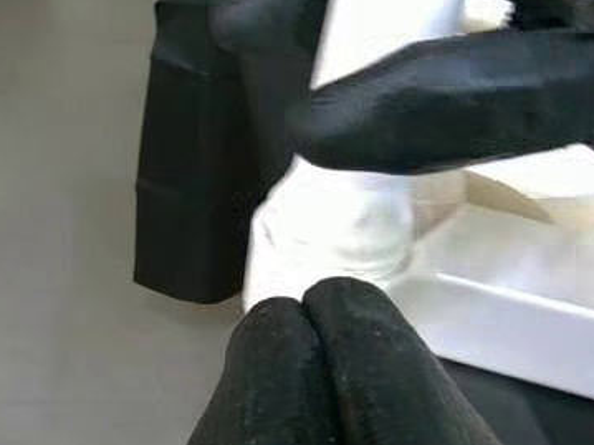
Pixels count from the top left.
<question>I want to know how far the spot at [477, 285] is from the camera. (in metres) Just the number.</question>
<answer>0.218</answer>
<question>Tell me the distance from the viewpoint to the spot at [488, 374]. (in metres) Just the number.</question>
<answer>0.236</answer>
<question>Say whether the spot at [498, 70] is located less than 0.1 m from the camera that shot this.</question>
<answer>no</answer>
<question>Please tell me the depth of the spot at [341, 404] as seen from the camera. (in metres) Just the number.</question>
<answer>0.070</answer>
<question>How much is the distance from the spot at [498, 70] to the spot at [381, 253] (metres)? Just the number.</question>
<answer>0.086</answer>
<question>depth from camera for the spot at [381, 253]
(in metres) Just the number.</question>
<answer>0.204</answer>
<question>Depth estimate for the spot at [553, 98], please. (in metres) Just the number.</question>
<answer>0.131</answer>
<question>Between the spot at [477, 285] and the spot at [488, 374], how far is it (metres)? Just the number.</question>
<answer>0.039</answer>
